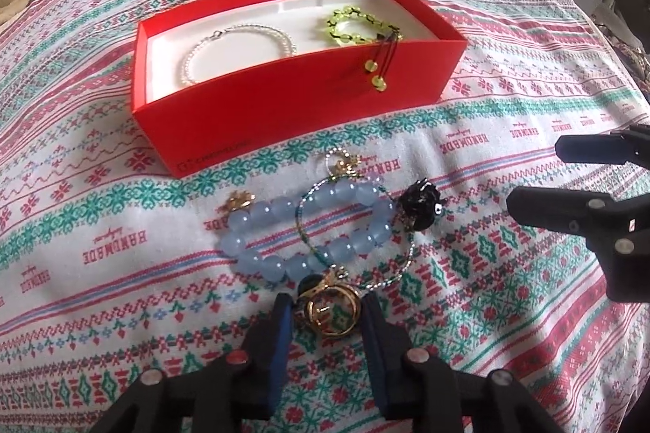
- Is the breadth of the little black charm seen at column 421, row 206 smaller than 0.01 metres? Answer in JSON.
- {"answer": false}
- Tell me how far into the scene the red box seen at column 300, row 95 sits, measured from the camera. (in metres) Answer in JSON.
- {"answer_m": 0.129}
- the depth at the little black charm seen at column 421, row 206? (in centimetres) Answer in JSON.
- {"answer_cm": 14.3}
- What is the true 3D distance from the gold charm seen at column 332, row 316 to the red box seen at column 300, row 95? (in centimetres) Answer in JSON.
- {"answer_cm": 10.5}
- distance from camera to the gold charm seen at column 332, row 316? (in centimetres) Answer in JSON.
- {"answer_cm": 12.5}
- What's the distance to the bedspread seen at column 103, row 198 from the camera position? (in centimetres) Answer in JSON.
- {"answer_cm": 11.9}
